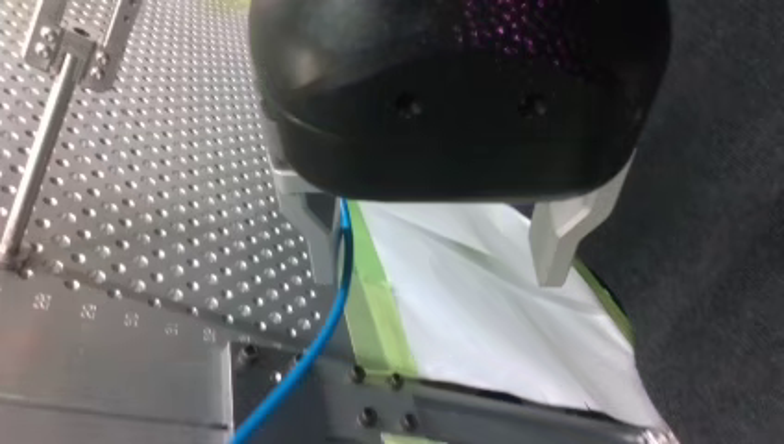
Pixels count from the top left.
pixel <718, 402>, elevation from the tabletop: 4.6 centimetres
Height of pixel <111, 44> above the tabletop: 12.3 centimetres
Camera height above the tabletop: 22.3 centimetres
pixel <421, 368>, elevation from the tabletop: 0.0 centimetres
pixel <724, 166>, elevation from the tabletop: 20.3 centimetres
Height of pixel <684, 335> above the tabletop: 5.4 centimetres
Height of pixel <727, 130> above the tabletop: 23.2 centimetres
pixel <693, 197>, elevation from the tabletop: 16.0 centimetres
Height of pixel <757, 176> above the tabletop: 21.5 centimetres
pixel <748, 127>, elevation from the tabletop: 24.5 centimetres
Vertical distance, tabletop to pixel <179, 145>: 0.0 centimetres
